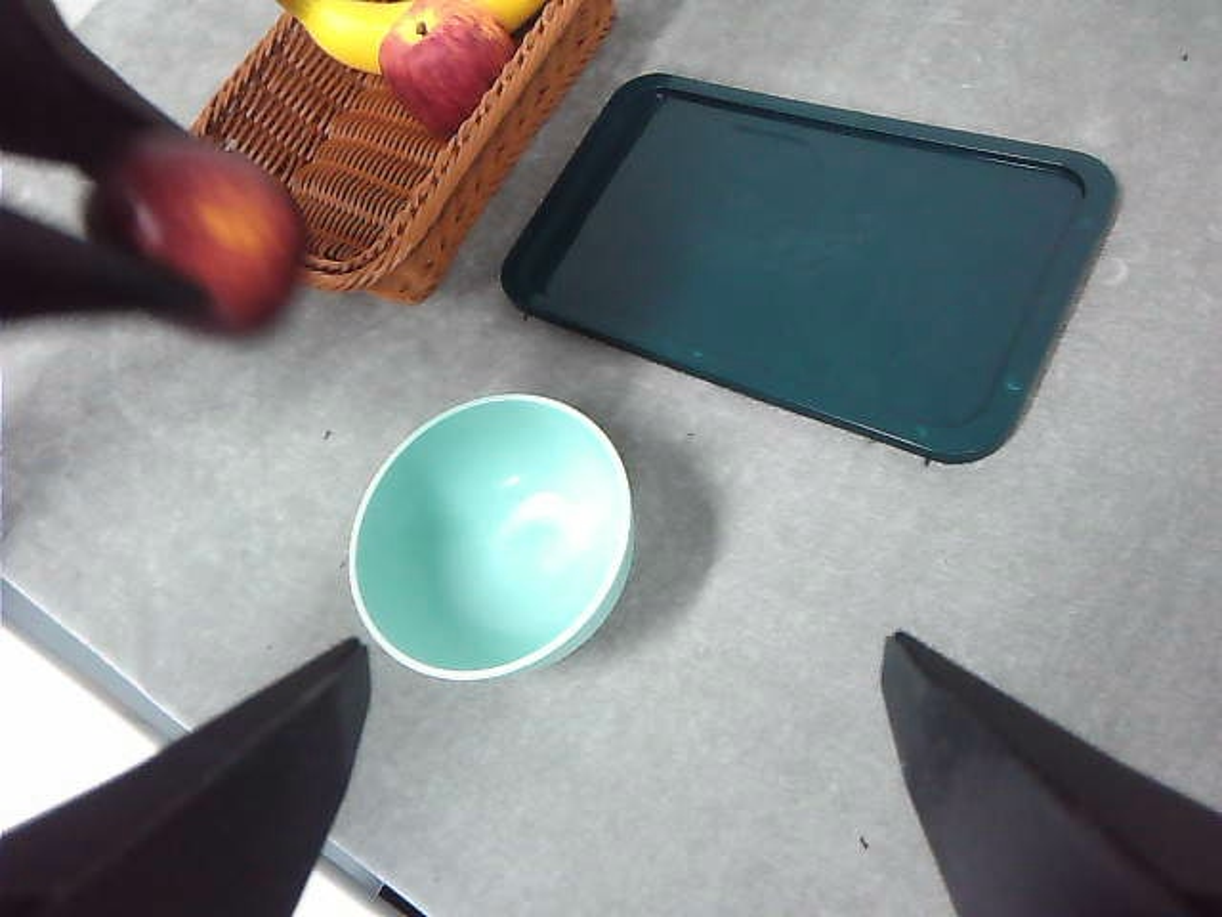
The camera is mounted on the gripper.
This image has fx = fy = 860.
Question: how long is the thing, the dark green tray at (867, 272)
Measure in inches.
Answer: About 10.5 in.

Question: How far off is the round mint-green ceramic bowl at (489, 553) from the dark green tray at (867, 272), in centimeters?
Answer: About 21.8 cm.

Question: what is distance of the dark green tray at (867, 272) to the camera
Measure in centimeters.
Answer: About 40.1 cm.

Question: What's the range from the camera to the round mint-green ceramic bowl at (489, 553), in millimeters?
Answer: About 391 mm.

